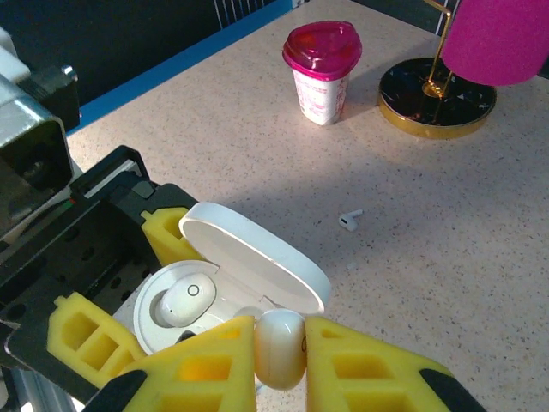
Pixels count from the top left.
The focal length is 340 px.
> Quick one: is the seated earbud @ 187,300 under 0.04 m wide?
yes
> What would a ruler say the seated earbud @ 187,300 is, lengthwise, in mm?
around 24 mm
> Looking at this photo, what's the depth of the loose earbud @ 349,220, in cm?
around 38.0 cm
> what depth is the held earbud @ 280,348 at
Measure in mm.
around 83 mm
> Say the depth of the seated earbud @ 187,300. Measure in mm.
around 120 mm
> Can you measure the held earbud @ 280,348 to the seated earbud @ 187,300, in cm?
around 4.9 cm
